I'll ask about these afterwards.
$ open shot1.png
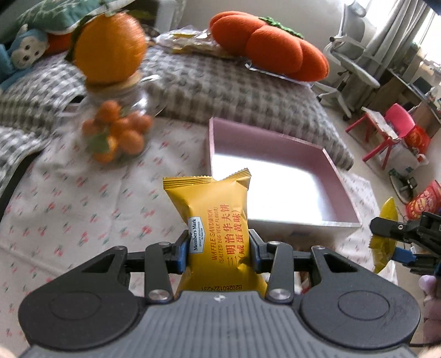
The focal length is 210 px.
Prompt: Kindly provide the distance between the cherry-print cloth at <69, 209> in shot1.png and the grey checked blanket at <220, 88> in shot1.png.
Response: 343 mm

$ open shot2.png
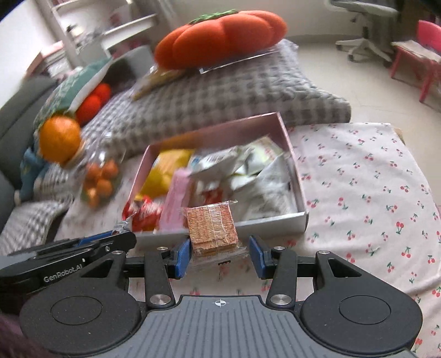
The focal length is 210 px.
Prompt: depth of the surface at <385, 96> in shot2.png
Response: 773 mm

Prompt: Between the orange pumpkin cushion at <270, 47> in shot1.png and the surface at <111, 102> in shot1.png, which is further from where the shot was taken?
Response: the orange pumpkin cushion at <270, 47> in shot1.png

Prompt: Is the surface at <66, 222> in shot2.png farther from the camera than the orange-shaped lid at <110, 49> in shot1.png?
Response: yes

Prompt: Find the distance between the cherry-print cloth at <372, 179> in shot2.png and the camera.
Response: 237 mm

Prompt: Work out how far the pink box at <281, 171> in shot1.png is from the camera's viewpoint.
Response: 373 mm

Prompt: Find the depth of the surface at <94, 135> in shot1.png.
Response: 257 mm

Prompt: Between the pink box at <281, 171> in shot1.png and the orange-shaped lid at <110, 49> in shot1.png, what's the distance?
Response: 338 mm

